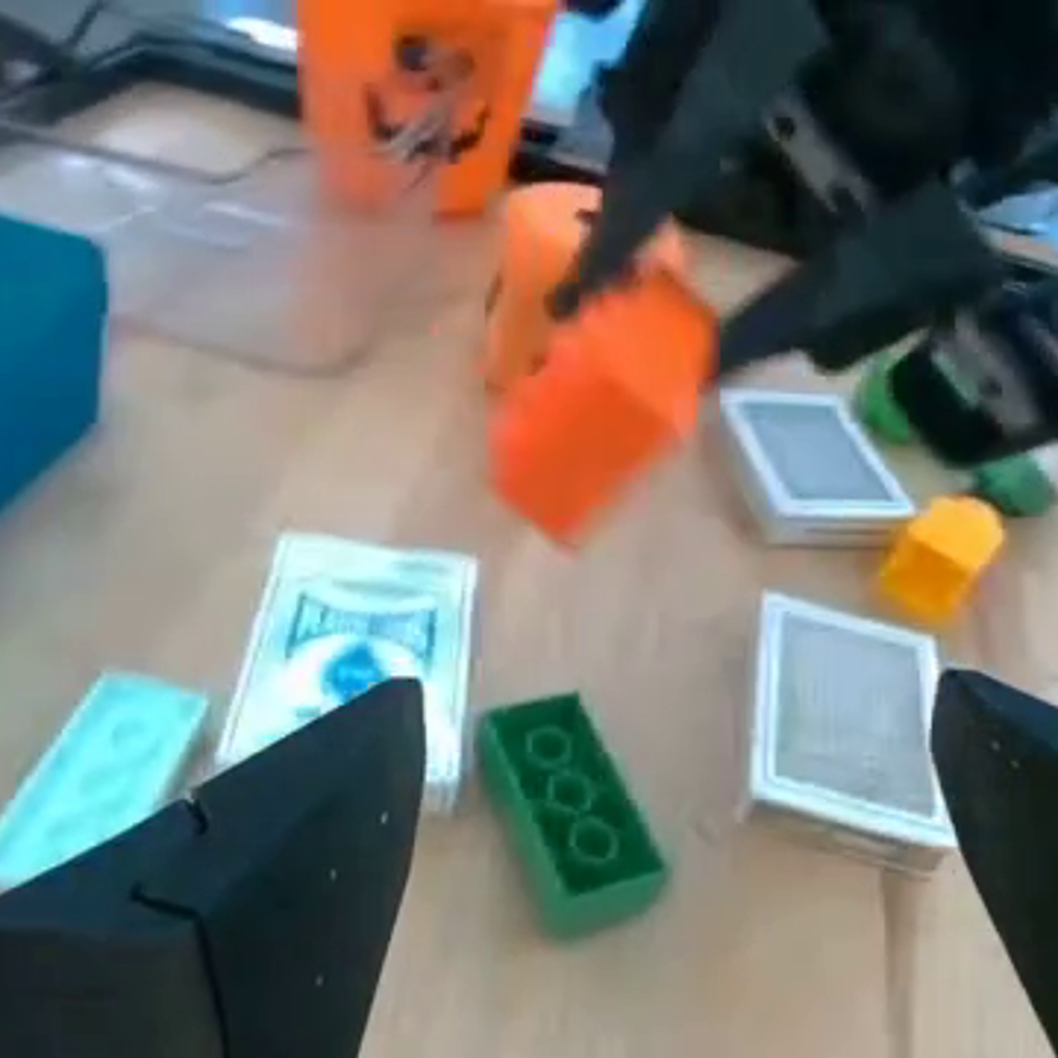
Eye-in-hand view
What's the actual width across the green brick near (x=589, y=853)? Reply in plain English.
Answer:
3.5 centimetres, roughly.
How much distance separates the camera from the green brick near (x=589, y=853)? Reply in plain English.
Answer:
26.2 centimetres or so.
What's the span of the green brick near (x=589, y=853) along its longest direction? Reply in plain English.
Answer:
I'd put the green brick near (x=589, y=853) at 6.6 centimetres.
